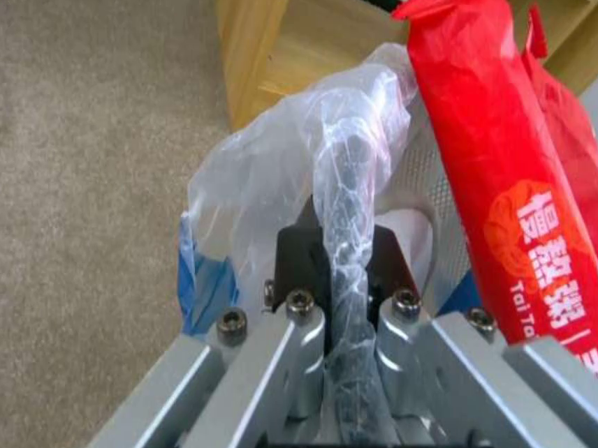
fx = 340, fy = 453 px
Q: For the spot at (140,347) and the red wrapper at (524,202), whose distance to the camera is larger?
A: spot at (140,347)
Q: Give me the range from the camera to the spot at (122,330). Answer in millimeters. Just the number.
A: 412
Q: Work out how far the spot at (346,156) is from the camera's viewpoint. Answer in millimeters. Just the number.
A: 117
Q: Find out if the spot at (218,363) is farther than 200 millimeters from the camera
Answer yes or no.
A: No
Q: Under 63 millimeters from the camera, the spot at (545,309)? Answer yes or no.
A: No
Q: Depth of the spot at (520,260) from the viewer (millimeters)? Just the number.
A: 151
